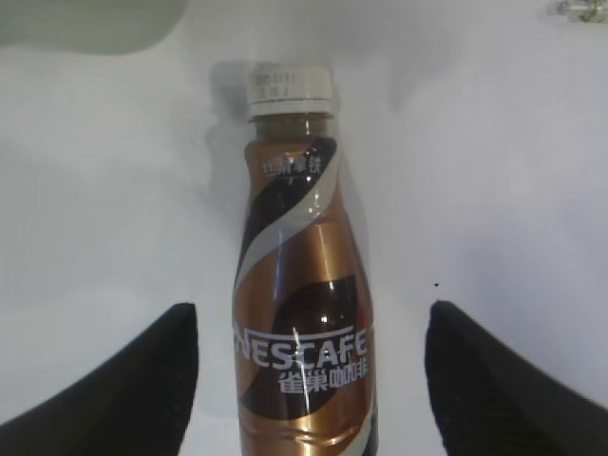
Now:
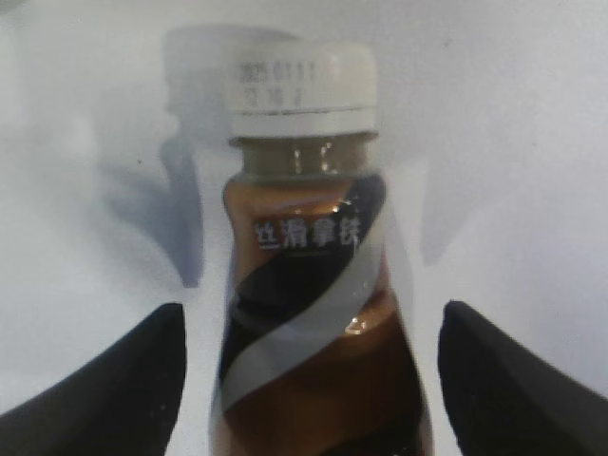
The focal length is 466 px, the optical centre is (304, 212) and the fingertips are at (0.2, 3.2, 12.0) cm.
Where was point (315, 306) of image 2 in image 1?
[296, 207]
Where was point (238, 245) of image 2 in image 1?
[253, 179]
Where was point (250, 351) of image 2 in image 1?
[257, 239]
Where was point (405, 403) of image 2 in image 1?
[349, 269]
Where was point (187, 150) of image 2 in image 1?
[222, 136]
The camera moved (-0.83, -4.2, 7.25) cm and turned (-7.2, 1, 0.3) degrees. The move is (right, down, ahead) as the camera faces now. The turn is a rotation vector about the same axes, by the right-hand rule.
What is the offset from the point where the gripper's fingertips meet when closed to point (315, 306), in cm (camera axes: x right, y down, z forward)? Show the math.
Match in image 1: (296, 207)
Lens distortion: small
Without the rotation = (296, 207) rotated by (7.2, -1, -0.3) degrees = (288, 148)
Disparity in y = 148 − 306 = -158 px
Pixels from centre = 148 − 212 = -64 px
Depth = (focal length × move down − pixels from centre × move ahead) / disparity = (466 × (-4.2) − (-64) × 7.25) / (-158) = (-1957.2 − (-464)) / (-158) = -1493.2 / (-158) = 9.5 cm
Right of the camera = (x − centre x) × depth / focal length = (315 − 304) × 9.5 / 466 = 0.2 cm
Down from the camera = (y − centre y) × depth / focal length = (306 − 212) × 9.5 / 466 = 1.9 cm
Offset = (right, down, depth) − fingertips = (0.2, 1.9, 9.5) − (0.2, 3.2, 12.0) = (0.0, -1.3, -2.5) cm
Between the fingers? no
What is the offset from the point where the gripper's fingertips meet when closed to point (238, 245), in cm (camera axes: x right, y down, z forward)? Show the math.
Match in image 1: (253, 179)
Lens distortion: small
Without the rotation = (253, 179) rotated by (7.2, -1, -0.3) degrees = (243, 119)
Disparity in y = 119 − 245 = -126 px
Pixels from centre = 119 − 212 = -93 px
Depth = (focal length × move down − pixels from centre × move ahead) / disparity = (466 × (-4.2) − (-93) × 7.25) / (-126) = (-1957.2 − (-674.25)) / (-126) = -1282.95 / (-126) = 10.2 cm
Right of the camera = (x − centre x) × depth / focal length = (238 − 304) × 10.2 / 466 = -1.4 cm
Down from the camera = (y − centre y) × depth / focal length = (245 − 212) × 10.2 / 466 = 0.7 cm
Offset = (right, down, depth) − fingertips = (-1.4, 0.7, 10.2) − (0.2, 3.2, 12.0) = (-1.6, -2.5, -1.8) cm
Between the fingers? no
